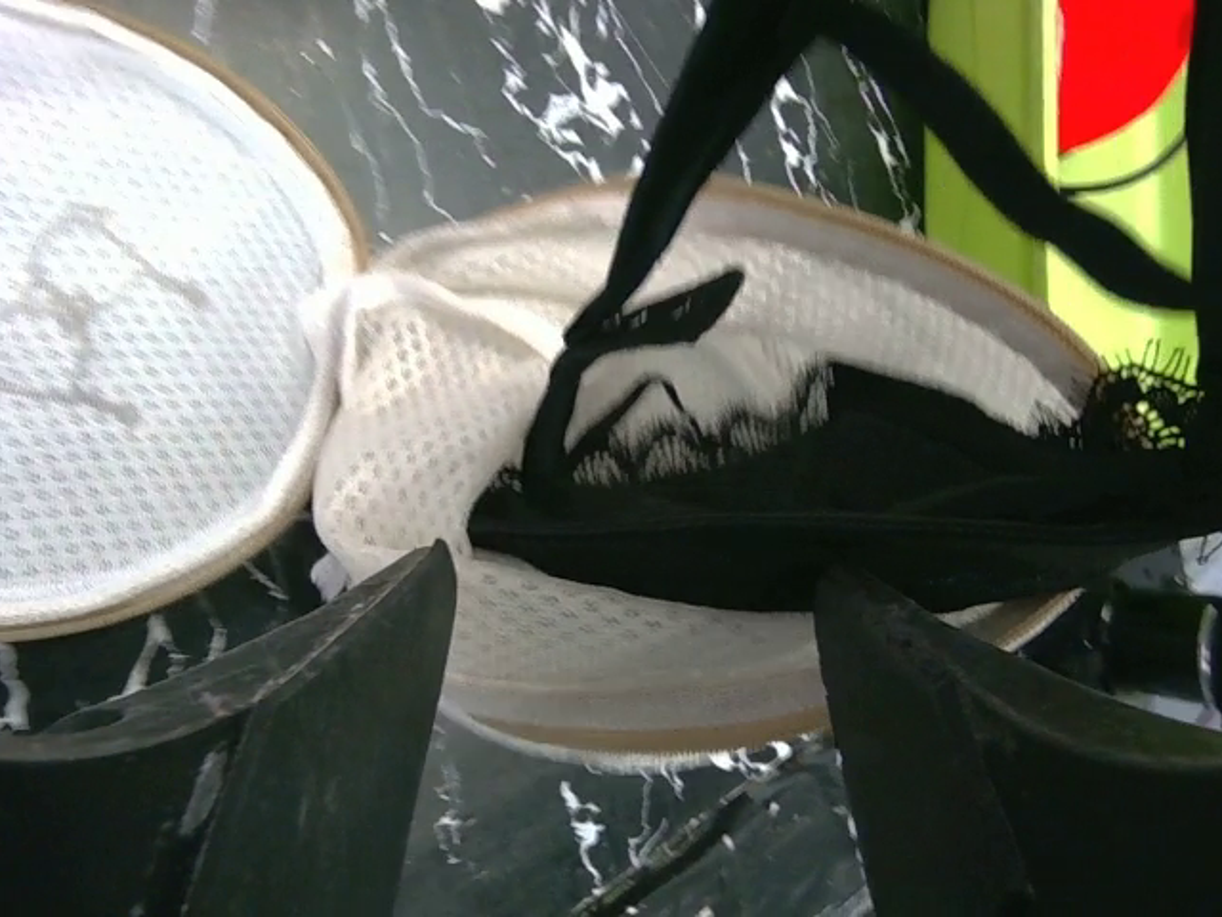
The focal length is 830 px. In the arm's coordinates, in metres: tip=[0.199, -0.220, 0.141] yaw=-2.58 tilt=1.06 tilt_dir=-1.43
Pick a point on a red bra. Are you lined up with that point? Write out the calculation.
Red bra: pixel (1114, 56)
Spot straight below the gripper: (629, 570)
Gap right in the image ≈ 0.351 m
Gap up in the image ≈ 0.244 m
Image right, in the arm's axes = (cos(yaw), sin(yaw)) = (cos(-2.58), sin(-2.58)) = (-0.846, -0.533)
Image up, in the arm's axes = (-sin(yaw), cos(yaw)) = (0.533, -0.846)
Move = gap right * image right + gap up * image up = 0.351 * (-0.846, -0.533) + 0.244 * (0.533, -0.846) = (-0.167, -0.394) m
New position = tip + move = (0.199, -0.220) + (-0.167, -0.394) = (0.032, -0.614) m
Distance to move = sqrt((-0.167)^2 + (-0.394)^2) = 0.428 m
Lined up (within 0.02 m)? 0.428 >= 0.02, so no
